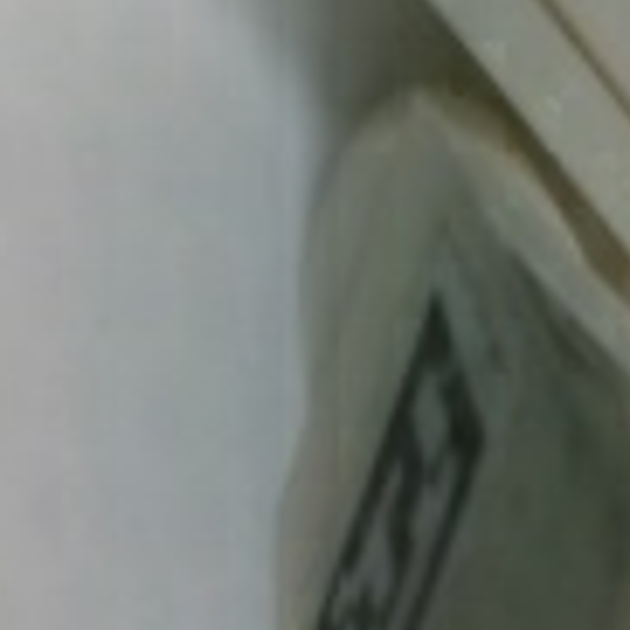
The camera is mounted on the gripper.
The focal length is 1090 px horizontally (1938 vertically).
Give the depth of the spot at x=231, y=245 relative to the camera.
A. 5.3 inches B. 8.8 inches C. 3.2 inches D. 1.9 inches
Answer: A.
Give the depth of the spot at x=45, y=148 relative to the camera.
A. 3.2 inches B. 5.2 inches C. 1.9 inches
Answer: B.
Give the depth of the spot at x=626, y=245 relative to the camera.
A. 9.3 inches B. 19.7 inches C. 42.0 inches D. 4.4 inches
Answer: D.
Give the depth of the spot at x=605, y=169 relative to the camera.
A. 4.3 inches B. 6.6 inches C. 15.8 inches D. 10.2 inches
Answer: A.
